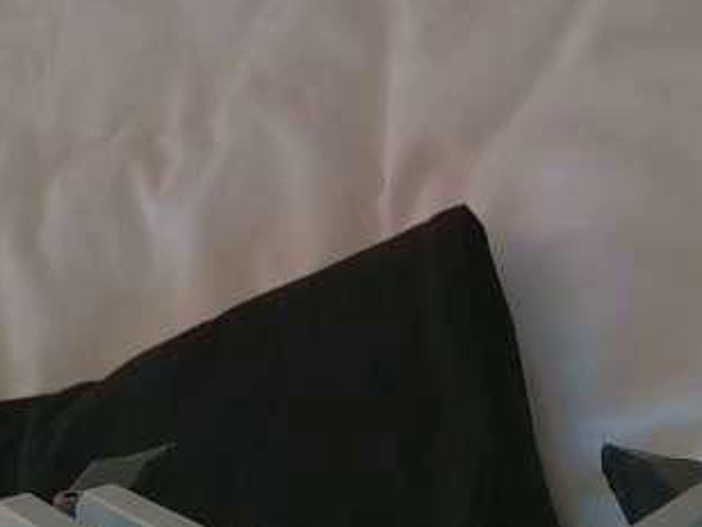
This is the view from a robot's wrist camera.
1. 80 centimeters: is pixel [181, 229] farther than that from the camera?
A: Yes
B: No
B
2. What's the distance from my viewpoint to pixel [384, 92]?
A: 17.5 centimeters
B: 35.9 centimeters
B
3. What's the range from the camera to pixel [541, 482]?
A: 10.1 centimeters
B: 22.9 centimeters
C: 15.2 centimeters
B
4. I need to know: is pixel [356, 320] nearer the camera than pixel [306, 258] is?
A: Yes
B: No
A
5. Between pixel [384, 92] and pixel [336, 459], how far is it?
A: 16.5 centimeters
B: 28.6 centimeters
A
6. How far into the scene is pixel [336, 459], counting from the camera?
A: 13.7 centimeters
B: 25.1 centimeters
B
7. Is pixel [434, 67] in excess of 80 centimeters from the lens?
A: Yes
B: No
B
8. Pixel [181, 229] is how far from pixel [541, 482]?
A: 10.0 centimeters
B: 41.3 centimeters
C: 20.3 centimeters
C
